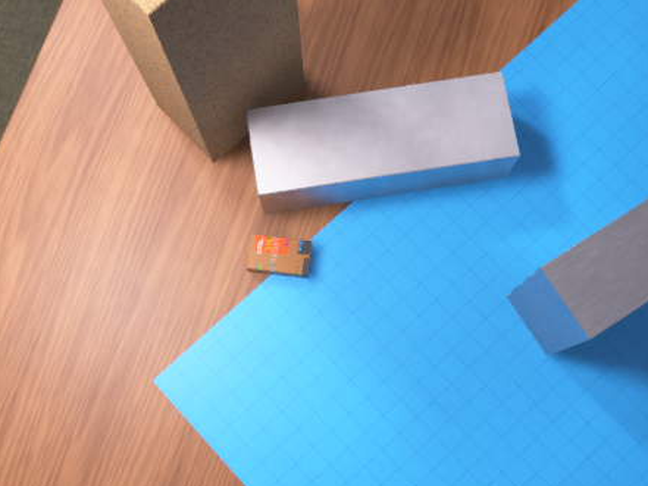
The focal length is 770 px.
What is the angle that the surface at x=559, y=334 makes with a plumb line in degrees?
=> 0°
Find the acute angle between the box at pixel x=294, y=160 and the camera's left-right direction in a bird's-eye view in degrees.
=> 9°
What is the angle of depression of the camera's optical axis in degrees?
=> 75°
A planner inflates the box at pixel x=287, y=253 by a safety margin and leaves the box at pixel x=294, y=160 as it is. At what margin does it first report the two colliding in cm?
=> 2.2 cm
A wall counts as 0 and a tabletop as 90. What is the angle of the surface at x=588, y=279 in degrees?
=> 90°
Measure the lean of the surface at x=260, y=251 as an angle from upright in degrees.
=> 90°
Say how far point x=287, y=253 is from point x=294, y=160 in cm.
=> 7.9 cm
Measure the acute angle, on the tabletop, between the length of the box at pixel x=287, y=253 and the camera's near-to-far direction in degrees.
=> 80°
